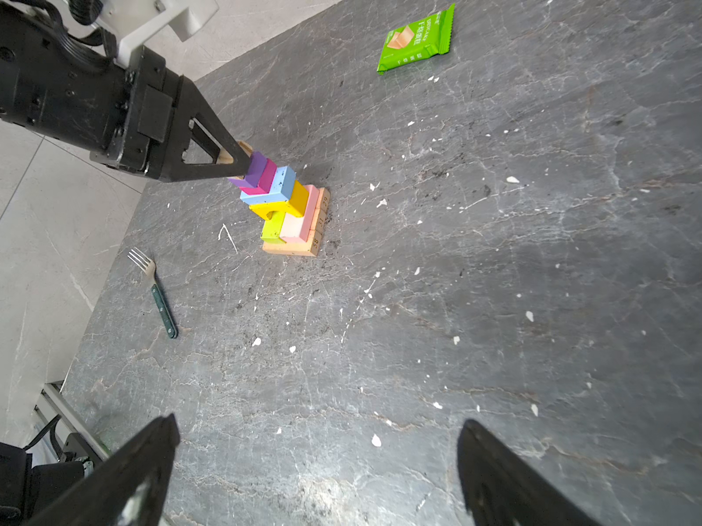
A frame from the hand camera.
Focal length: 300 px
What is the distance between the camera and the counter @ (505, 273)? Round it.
0.24 meters

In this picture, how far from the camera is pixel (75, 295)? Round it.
0.58 meters

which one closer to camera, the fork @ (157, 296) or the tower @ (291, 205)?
The tower

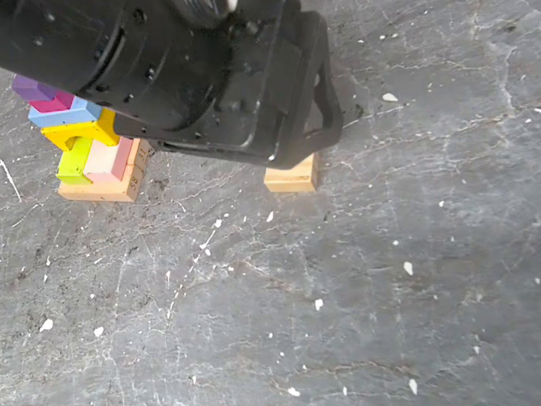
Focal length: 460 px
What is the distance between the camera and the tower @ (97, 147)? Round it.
0.34 meters

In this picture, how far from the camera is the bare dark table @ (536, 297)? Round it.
0.25 meters

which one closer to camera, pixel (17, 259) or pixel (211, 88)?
Pixel (211, 88)

